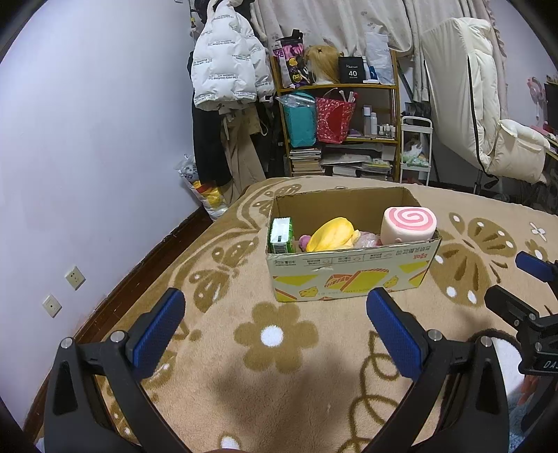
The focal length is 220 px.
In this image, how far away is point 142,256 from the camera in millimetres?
1070

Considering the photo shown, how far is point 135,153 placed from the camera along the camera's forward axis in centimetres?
93.2

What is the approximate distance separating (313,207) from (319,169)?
38.15 inches

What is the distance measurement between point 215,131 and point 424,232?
1138mm

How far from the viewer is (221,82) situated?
2.555 feet

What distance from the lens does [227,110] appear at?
1.033 metres

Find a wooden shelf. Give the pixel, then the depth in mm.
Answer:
[396, 115], 969 mm

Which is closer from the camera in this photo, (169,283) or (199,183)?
(169,283)

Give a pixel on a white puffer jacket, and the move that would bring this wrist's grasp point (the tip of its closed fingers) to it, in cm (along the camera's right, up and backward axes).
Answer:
(227,66), offset (-22.3, 77.1, -63.3)

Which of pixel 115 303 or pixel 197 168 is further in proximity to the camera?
pixel 197 168

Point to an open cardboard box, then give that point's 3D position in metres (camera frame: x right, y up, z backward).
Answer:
[348, 275], at (0.099, -0.065, -0.276)

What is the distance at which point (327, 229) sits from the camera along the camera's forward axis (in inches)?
11.57

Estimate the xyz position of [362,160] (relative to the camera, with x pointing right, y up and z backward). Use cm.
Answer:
(52.3, 40.5, -119.4)

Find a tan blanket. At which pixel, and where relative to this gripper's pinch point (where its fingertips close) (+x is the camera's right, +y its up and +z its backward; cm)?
(279, 376), offset (0.4, -15.3, -9.4)

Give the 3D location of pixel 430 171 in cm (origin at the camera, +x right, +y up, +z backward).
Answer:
(112.7, 40.3, -123.3)

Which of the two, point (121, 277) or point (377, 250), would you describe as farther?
point (121, 277)

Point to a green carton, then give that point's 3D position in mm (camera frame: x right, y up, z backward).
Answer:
(280,235), at (6, -11, -287)

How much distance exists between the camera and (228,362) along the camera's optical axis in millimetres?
244

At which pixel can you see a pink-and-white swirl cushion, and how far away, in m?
[408, 224], 0.244 m

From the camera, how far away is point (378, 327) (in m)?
0.089

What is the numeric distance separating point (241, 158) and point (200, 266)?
0.950 meters

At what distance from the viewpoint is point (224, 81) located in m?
0.783

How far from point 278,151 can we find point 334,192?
105.3cm
